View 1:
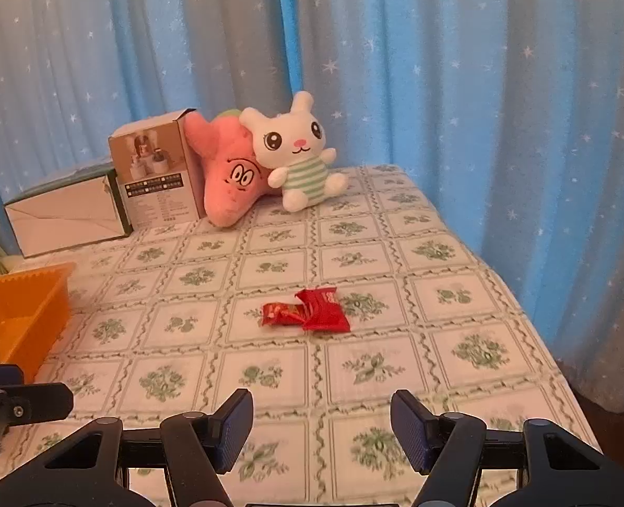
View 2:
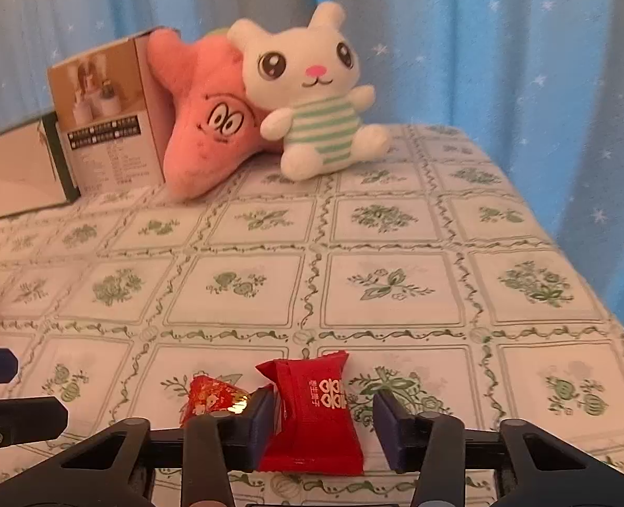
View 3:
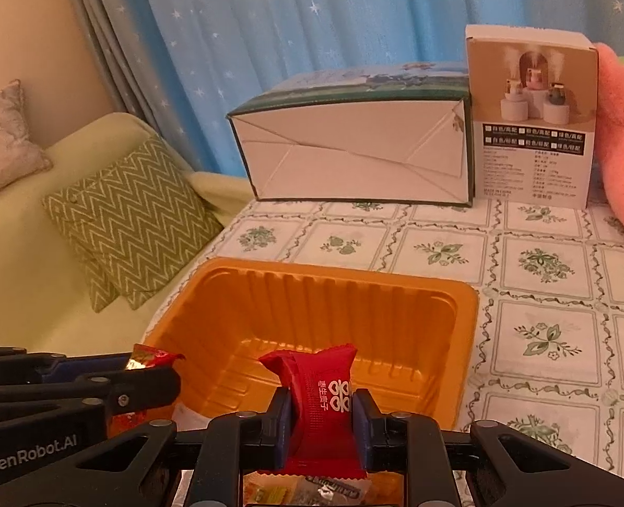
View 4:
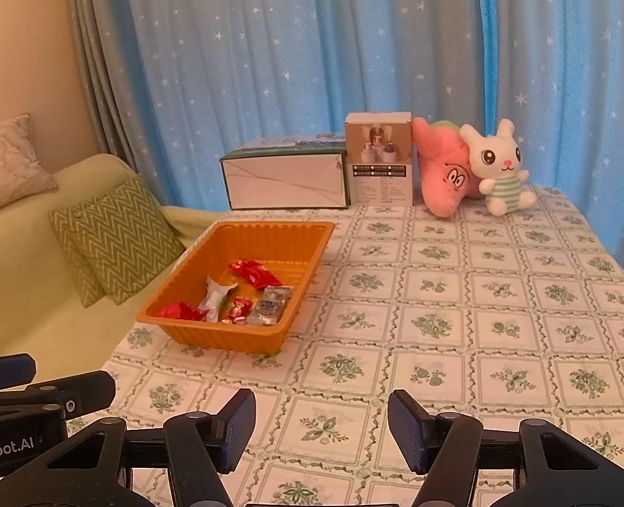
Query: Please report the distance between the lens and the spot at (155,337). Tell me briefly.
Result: It's 21.0 inches away.
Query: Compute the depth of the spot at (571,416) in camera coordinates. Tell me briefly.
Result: The depth is 12.7 inches.
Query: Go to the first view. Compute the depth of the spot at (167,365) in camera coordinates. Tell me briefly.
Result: Maybe 14.3 inches.
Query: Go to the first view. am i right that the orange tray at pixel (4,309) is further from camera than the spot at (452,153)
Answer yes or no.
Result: No
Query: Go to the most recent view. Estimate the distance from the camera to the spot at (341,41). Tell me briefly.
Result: It's about 39.4 inches away.
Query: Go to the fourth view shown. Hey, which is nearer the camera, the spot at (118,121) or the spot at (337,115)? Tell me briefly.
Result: The spot at (337,115), by the look of it.
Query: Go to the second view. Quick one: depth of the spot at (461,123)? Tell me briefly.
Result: 22.3 inches or so.
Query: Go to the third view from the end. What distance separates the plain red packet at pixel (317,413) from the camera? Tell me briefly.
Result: Estimated at 6.1 inches.
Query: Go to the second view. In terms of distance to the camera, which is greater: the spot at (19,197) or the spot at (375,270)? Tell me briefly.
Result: Farther: the spot at (19,197)
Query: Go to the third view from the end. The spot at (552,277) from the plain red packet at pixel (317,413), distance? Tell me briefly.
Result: Approximately 7.6 inches.
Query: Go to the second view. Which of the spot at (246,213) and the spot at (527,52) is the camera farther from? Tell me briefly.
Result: I think the spot at (527,52).
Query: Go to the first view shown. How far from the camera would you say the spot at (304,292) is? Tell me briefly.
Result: The spot at (304,292) sits about 16.0 inches away.
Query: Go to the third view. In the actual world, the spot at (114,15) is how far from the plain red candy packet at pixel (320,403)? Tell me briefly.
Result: The distance is about 52.7 inches.
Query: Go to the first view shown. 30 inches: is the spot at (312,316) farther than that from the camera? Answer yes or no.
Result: No
